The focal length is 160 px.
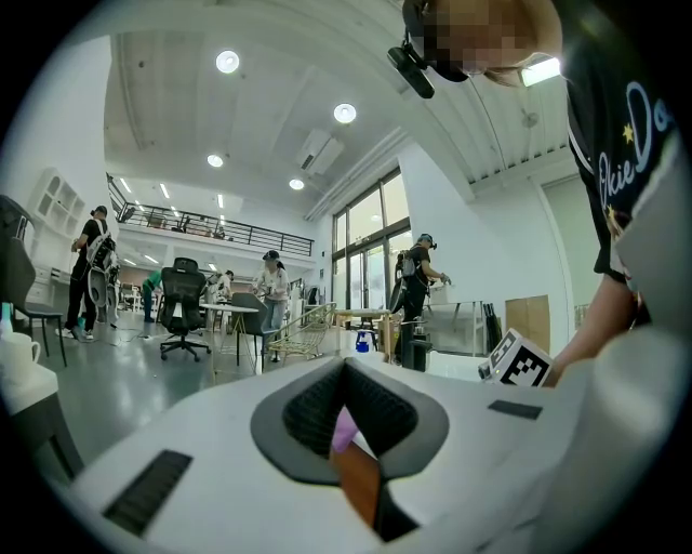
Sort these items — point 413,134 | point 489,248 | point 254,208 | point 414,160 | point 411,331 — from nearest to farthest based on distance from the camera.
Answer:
point 411,331
point 413,134
point 489,248
point 414,160
point 254,208

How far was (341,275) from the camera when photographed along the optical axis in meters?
5.445

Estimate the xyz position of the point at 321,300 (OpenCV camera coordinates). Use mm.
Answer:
(-752, 897, 5527)

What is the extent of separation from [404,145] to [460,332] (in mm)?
4404

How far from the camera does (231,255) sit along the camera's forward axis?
15.698 ft

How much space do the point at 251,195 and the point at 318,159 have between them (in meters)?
2.878

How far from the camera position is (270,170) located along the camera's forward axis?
5.022m

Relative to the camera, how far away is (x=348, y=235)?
5.460 m

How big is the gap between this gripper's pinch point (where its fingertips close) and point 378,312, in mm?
941

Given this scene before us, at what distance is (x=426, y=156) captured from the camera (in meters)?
2.891

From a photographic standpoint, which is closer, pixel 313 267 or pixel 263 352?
pixel 263 352

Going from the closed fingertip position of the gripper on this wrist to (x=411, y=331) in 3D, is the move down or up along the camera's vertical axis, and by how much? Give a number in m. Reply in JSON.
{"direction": "down", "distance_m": 0.130}

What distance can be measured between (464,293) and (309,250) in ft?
18.396

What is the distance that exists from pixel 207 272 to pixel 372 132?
25.988 ft

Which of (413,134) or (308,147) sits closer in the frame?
(413,134)

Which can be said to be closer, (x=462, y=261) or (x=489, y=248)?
(x=489, y=248)

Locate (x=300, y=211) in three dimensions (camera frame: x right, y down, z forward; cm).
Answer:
(-180.0, -260.6, 638.7)

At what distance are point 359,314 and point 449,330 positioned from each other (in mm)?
2023

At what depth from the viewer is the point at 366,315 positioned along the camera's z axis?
1073 mm

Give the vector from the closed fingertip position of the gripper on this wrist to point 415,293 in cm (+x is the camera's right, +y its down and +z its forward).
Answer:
(83.4, 17.5, 168.8)

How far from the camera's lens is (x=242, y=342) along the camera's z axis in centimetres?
250.4

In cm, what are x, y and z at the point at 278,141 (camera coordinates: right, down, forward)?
(-199.9, -410.0, 398.8)

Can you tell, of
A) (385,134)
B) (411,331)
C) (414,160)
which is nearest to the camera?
(411,331)

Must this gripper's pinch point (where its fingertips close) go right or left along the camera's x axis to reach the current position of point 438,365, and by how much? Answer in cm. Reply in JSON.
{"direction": "right", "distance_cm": 34.0}

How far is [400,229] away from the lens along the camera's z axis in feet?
12.098

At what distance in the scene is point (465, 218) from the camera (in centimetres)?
225.6

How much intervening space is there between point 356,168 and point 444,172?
10.886 feet
